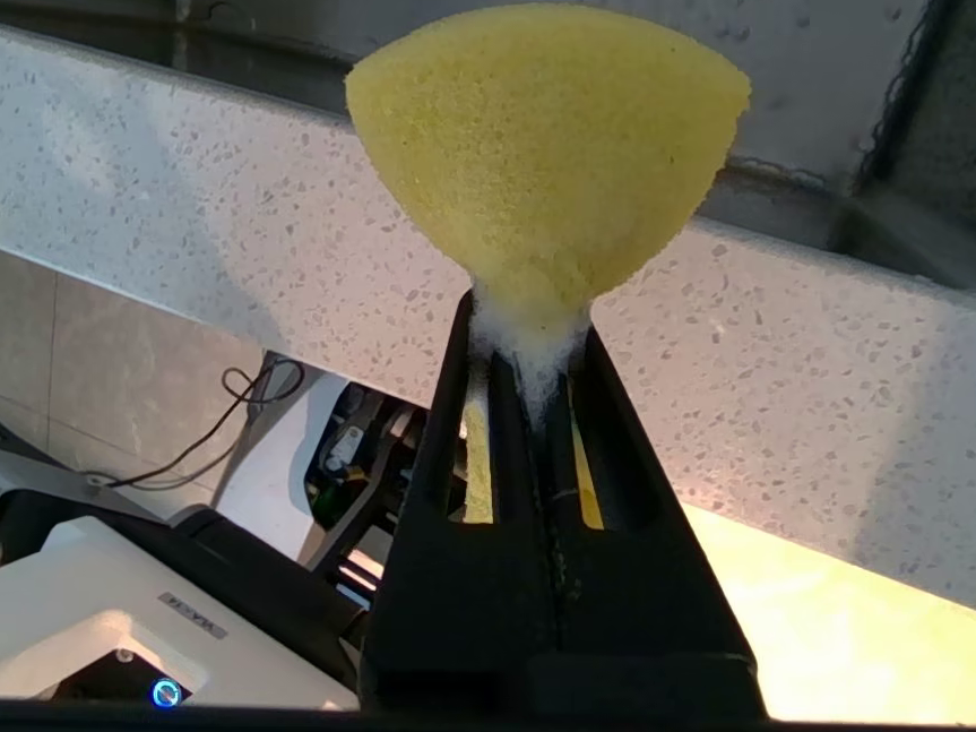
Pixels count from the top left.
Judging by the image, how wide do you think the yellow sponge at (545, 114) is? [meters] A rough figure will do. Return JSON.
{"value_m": 0.05}
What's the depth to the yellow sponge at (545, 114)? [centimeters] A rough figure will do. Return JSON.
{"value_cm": 11}
